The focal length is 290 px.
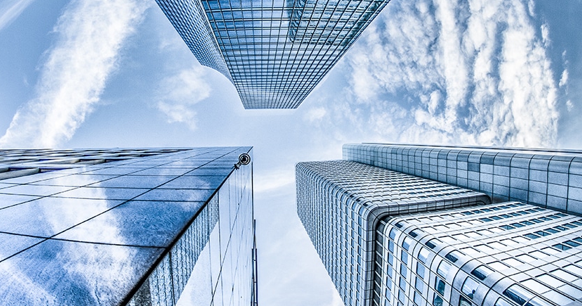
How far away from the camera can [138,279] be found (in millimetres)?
3280

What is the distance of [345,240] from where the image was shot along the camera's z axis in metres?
50.6

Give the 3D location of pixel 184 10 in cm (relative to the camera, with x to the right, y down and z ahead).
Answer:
(-2725, -3604, 6973)

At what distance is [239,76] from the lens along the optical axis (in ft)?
237

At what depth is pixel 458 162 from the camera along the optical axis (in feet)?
167

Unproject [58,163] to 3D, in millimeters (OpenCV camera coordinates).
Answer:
(-12381, 528, 14279)

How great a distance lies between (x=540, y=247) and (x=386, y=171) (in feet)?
159

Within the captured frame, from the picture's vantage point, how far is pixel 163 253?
388 cm

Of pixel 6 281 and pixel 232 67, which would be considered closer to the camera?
pixel 6 281

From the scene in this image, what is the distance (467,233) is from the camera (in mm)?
30236

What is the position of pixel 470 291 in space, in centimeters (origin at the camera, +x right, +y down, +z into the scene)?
(1313, 1021, 2389)

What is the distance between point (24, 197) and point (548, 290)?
27.2m

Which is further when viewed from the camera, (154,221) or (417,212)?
(417,212)

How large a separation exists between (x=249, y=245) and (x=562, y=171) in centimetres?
3671

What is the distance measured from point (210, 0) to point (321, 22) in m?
18.0

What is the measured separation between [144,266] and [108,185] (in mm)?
5189

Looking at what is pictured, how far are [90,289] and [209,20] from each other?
45.8 meters

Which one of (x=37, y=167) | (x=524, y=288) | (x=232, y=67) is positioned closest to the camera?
(x=37, y=167)

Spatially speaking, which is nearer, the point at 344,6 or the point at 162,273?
the point at 162,273

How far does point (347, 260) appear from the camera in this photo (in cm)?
5086

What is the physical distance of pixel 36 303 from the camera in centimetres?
267

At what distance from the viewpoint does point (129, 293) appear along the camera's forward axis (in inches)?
120

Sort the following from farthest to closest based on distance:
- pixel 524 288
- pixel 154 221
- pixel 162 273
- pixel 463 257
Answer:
pixel 463 257 > pixel 524 288 > pixel 154 221 > pixel 162 273
